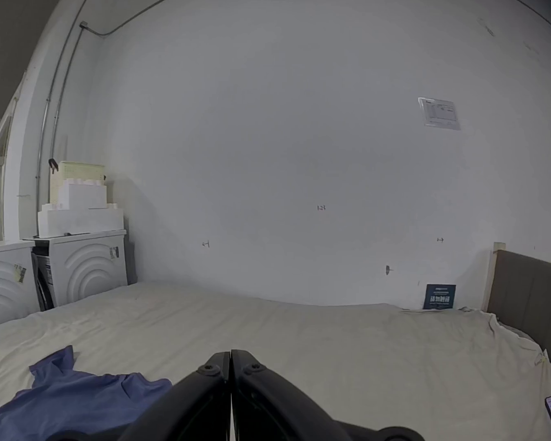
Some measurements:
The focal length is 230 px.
Relative to the spot at pixel (212, 381), the spot at pixel (85, 279) is further back by ninety-two centimetres.
Taking depth into account, the spot at pixel (378, 313) and the spot at pixel (123, 352) are ninety-eight centimetres apart.
The camera is separated from the spot at pixel (407, 123) by one hundred centimetres.
The spot at pixel (378, 313) appears at a camera distance of ninety centimetres.
In camera coordinates, the spot at pixel (123, 352) has a depth of fifty centimetres.
When the spot at pixel (116, 148) and the spot at pixel (295, 251) are compared by distance to the camera, the closer is the spot at pixel (295, 251).
